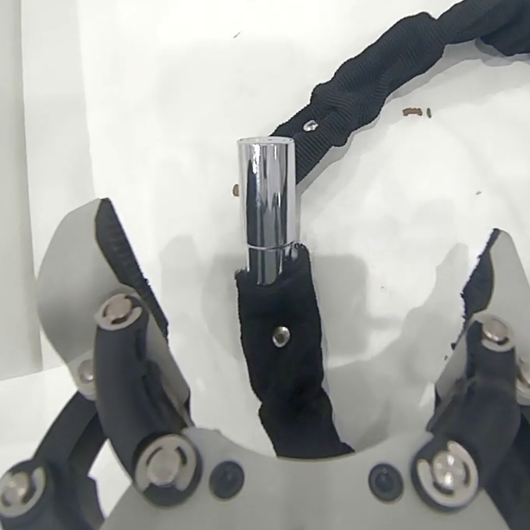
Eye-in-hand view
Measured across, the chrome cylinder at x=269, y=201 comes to 1.8cm.
